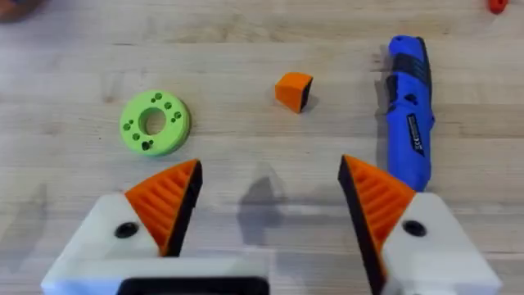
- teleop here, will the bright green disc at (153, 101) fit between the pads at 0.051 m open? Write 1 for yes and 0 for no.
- 0
